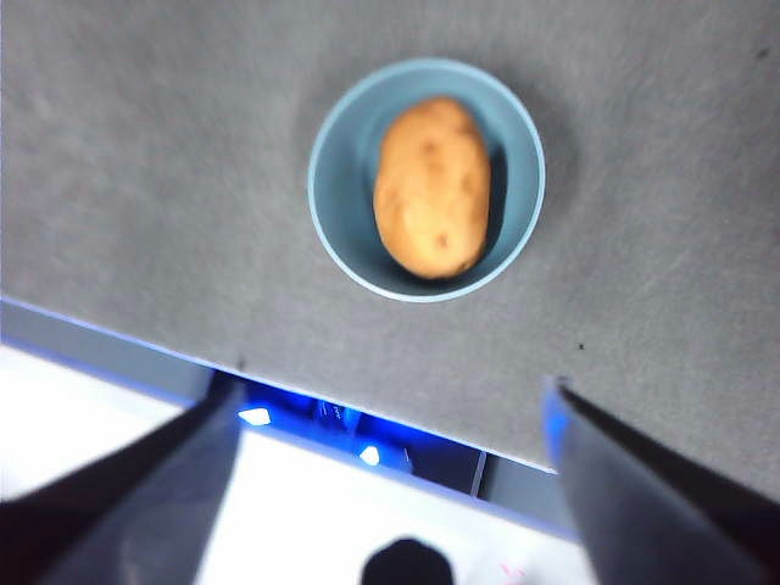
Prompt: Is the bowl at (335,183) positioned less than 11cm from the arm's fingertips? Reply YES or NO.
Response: NO

